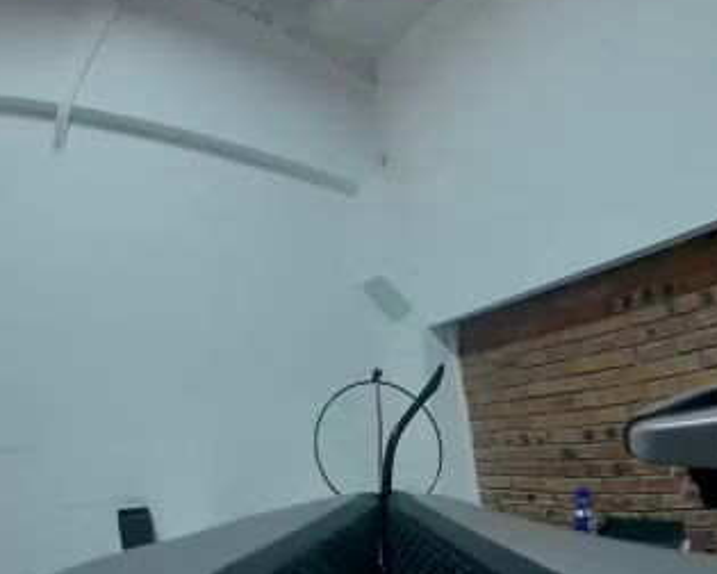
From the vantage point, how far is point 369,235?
1.785 meters

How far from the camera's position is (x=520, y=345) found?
4.488 ft

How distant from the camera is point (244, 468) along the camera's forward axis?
104.9cm

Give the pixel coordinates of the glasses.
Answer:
(383,429)

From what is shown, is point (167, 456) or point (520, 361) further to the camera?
point (520, 361)

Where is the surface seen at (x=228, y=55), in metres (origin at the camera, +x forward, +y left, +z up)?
(1.675, 0.708, 1.262)

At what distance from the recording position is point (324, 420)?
1.287m

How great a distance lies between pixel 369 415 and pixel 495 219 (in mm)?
997

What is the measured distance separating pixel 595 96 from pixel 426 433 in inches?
61.22

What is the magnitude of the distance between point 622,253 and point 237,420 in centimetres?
142.2

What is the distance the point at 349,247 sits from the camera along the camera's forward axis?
1715mm

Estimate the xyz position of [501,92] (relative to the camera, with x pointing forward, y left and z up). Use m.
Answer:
(1.445, -0.650, 0.927)

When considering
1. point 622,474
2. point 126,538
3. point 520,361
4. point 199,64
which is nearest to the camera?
point 126,538

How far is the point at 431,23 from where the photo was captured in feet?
6.357

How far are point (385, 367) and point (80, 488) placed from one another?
1.259 m

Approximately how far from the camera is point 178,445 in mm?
965

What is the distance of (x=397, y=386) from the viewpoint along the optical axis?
155.4 centimetres

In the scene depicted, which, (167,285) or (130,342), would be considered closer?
(130,342)
